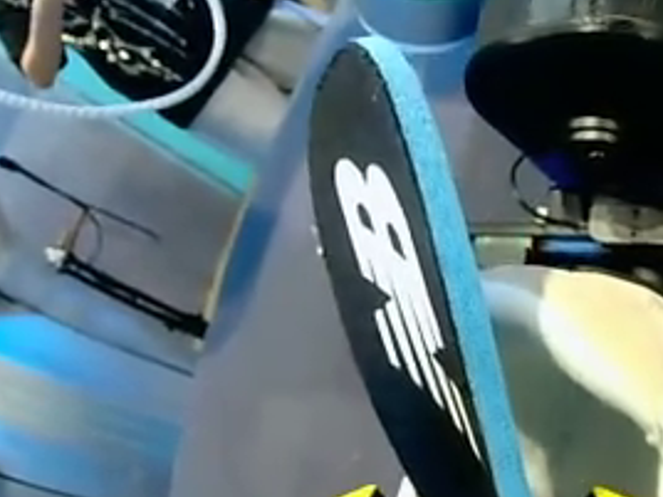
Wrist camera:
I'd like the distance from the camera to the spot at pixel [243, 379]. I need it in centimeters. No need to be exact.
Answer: ~39cm
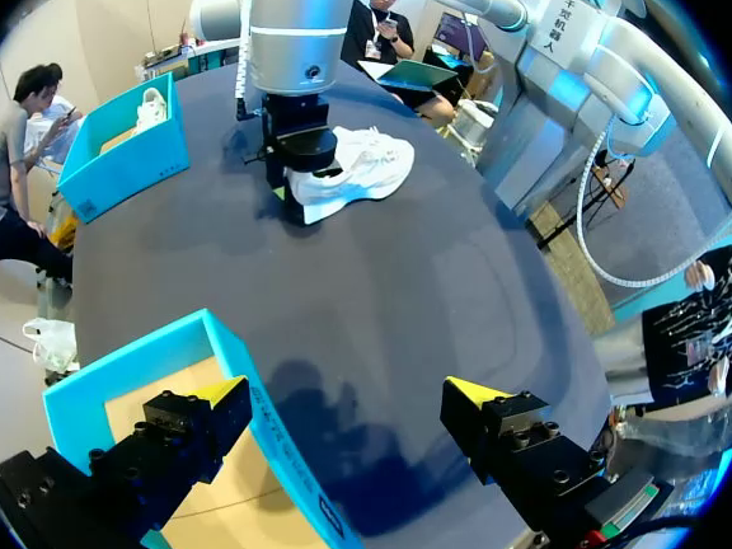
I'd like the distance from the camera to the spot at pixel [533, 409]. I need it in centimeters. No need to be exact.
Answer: ~7cm
